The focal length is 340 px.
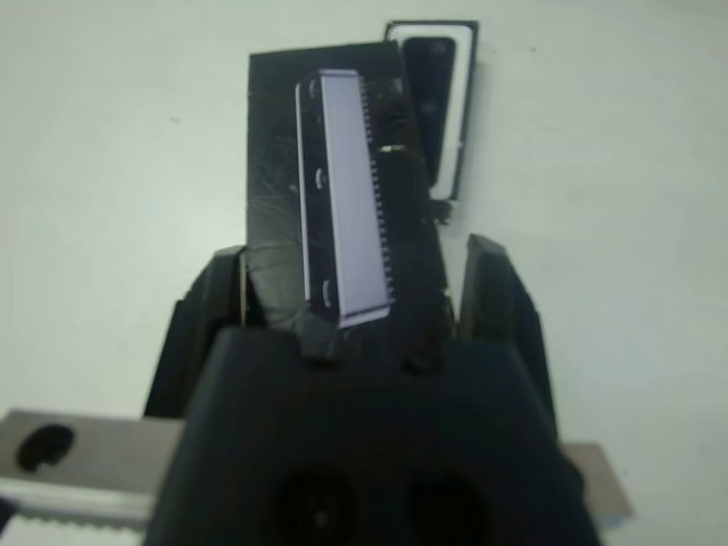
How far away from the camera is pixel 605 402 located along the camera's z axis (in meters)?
0.135

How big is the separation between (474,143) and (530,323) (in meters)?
0.132

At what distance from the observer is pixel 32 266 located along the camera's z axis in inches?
7.84

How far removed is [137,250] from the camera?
191 mm

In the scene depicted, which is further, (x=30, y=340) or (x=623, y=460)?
(x=30, y=340)

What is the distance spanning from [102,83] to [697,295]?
369 millimetres

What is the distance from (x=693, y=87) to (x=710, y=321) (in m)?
0.124

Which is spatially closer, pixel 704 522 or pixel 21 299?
pixel 704 522

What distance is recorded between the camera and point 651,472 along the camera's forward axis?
0.126m

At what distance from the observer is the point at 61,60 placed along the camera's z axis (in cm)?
25.4

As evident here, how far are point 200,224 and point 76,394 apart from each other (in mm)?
107

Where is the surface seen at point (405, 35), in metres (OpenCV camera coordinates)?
(0.034, -0.130, 0.182)

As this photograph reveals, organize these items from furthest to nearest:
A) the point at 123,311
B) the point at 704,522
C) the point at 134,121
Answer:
the point at 134,121 > the point at 123,311 > the point at 704,522

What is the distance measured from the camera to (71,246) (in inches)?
7.83

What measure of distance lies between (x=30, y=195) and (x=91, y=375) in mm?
137

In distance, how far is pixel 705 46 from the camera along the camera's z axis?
0.560ft

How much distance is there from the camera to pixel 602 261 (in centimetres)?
15.0

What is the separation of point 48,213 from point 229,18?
180mm

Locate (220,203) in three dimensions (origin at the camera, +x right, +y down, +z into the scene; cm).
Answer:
(-7.1, -4.1, 19.2)

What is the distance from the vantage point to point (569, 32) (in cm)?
18.7

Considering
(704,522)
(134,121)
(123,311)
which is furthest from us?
(134,121)

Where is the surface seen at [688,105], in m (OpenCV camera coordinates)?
(0.175, -0.086, 0.163)

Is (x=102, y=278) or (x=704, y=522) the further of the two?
(x=102, y=278)
